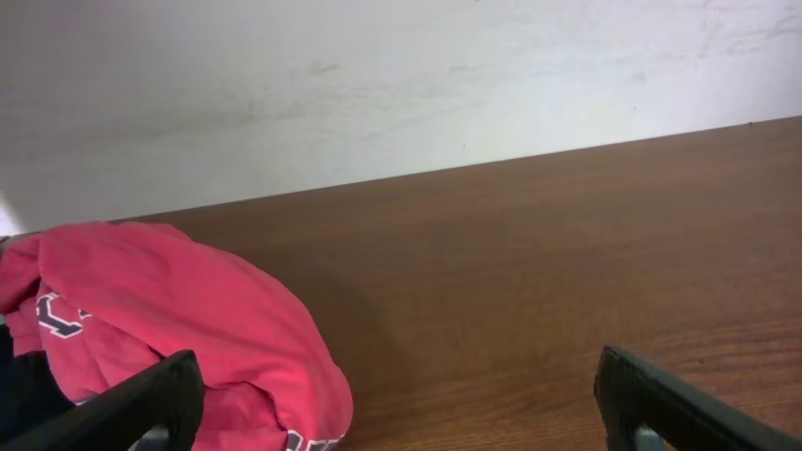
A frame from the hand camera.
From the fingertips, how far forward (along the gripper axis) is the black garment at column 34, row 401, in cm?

Projected onto the approach axis, the distance from the fingertips to the black garment at column 34, row 401 comes to 10.2 centimeters.

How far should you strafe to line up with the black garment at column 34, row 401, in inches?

To be in line with the black garment at column 34, row 401, the fingertips should slide 8.8 inches to the left.

